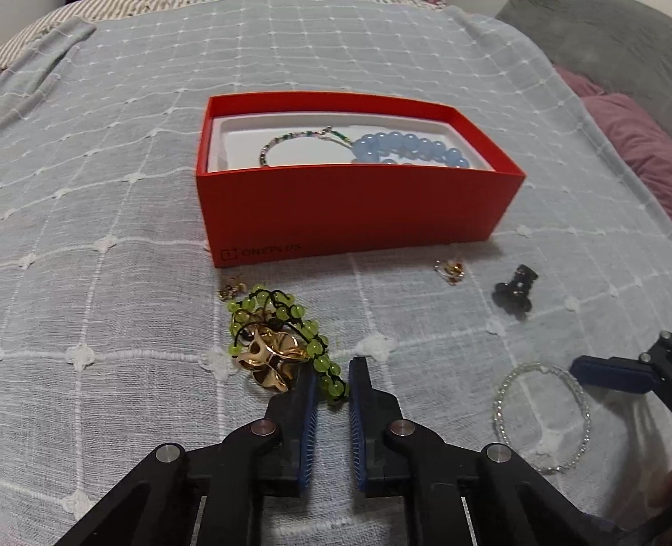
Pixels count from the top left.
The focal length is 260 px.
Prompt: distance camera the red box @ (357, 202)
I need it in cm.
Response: That's 13.7 centimeters.

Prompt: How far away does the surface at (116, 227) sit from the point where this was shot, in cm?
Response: It's roughly 14.9 centimeters from the lens.

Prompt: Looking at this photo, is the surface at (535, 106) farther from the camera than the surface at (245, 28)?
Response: No.

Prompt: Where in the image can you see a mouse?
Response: No mouse in view, so I can't say.

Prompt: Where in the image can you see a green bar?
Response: I can't tell, because I don't see any green bar.

